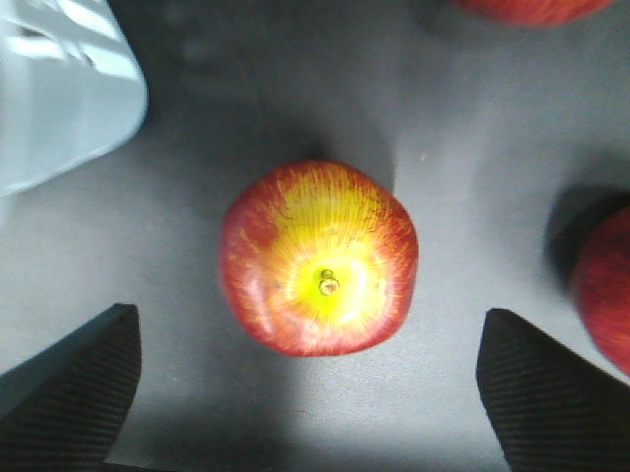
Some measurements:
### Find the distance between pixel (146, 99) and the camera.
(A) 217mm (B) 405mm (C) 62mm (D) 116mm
(A) 217mm

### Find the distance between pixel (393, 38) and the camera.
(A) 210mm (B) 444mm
(A) 210mm

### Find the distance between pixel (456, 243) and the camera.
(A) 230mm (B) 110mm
(A) 230mm

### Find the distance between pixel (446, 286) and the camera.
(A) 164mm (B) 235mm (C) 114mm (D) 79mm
(B) 235mm

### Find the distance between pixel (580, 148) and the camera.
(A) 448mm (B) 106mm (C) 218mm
(C) 218mm

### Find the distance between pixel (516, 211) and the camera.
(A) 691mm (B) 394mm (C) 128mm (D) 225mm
(D) 225mm

